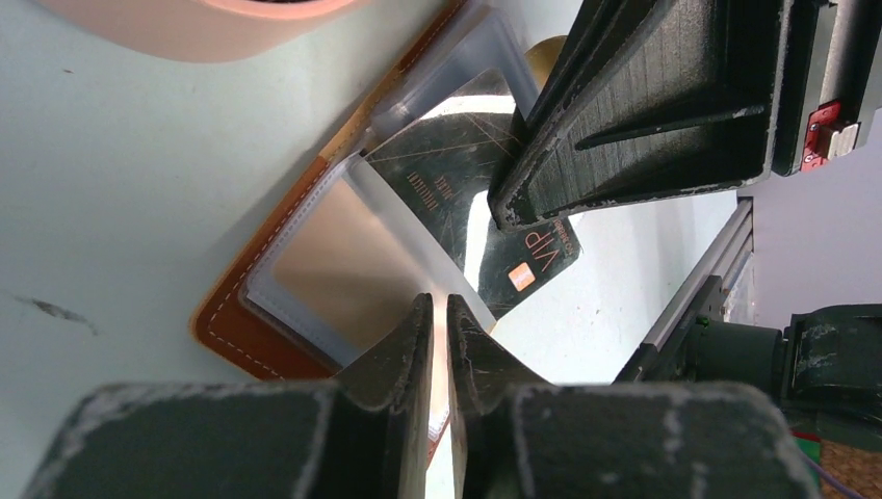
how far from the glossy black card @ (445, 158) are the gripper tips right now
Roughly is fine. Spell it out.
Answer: Five centimetres.
